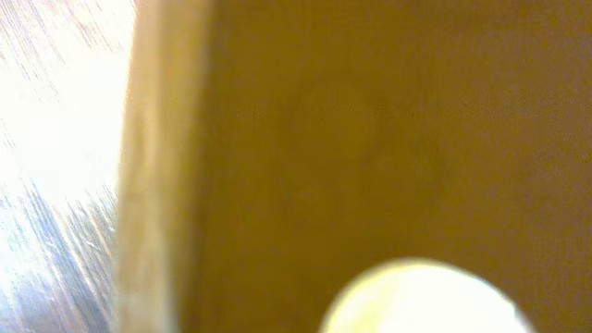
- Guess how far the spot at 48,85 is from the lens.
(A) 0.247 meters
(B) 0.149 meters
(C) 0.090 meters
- (A) 0.247 meters
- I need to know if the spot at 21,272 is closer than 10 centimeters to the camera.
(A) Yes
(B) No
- (B) No
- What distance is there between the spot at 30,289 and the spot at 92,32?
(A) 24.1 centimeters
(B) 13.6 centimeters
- (A) 24.1 centimeters
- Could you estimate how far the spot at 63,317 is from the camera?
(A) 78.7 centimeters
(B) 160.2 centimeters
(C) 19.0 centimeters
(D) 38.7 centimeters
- (C) 19.0 centimeters
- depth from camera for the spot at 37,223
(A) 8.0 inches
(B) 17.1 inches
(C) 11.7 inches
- (A) 8.0 inches
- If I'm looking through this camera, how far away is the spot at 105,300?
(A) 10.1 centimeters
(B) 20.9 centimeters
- (B) 20.9 centimeters
